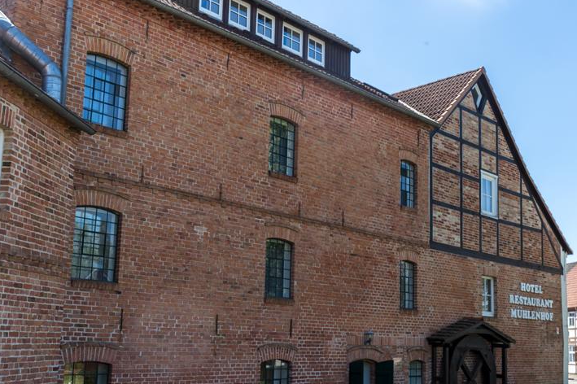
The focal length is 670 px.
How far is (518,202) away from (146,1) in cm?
1464

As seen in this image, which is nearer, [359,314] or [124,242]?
[124,242]

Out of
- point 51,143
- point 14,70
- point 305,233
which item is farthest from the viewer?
point 305,233

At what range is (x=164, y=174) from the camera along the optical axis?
1384 cm

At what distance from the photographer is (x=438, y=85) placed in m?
23.4

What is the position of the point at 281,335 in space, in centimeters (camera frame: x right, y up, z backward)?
(-16, -330, -1528)

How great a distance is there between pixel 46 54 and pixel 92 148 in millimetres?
1794

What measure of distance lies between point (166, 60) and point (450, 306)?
36.5 ft

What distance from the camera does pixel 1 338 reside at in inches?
380

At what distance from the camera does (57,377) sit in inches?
450

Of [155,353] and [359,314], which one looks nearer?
[155,353]

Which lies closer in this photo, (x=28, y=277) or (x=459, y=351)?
(x=28, y=277)

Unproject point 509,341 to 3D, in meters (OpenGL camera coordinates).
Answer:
(6.97, -4.71, -20.38)

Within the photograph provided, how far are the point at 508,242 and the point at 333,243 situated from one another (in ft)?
27.3

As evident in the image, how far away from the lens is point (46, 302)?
10875mm

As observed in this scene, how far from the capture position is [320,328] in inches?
639

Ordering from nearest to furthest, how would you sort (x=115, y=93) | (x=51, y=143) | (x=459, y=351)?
(x=51, y=143) < (x=115, y=93) < (x=459, y=351)

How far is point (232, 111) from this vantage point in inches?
604

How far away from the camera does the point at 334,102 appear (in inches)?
703

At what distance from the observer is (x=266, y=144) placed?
15862mm

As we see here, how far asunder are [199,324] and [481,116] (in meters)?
13.0

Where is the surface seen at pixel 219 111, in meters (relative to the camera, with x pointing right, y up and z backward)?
(-1.47, 1.74, -15.09)

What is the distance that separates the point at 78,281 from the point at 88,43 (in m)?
4.48
